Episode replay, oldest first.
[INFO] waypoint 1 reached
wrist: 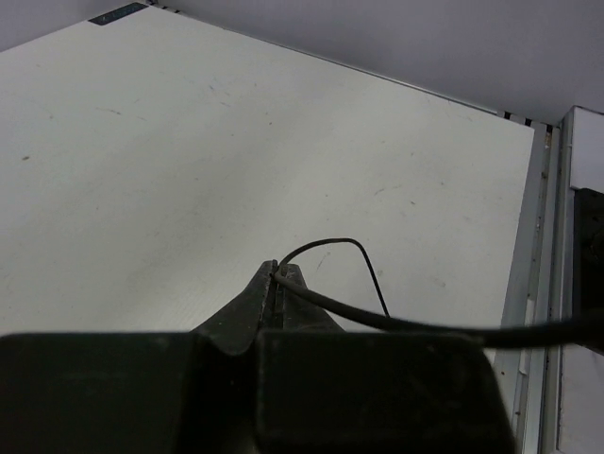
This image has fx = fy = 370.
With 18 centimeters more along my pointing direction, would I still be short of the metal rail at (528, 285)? No
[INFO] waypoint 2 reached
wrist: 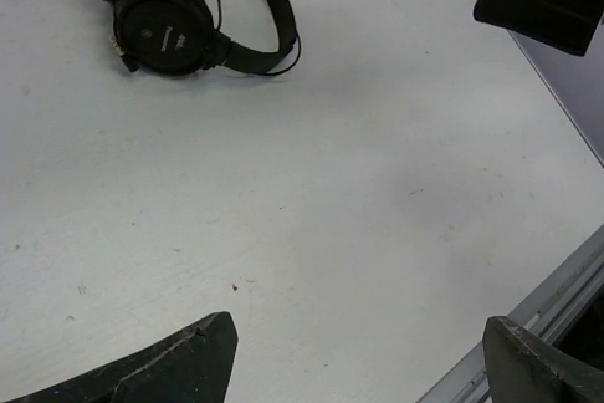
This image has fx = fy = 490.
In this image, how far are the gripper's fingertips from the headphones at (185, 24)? The headphones at (185, 24) is 32.3 centimeters away.
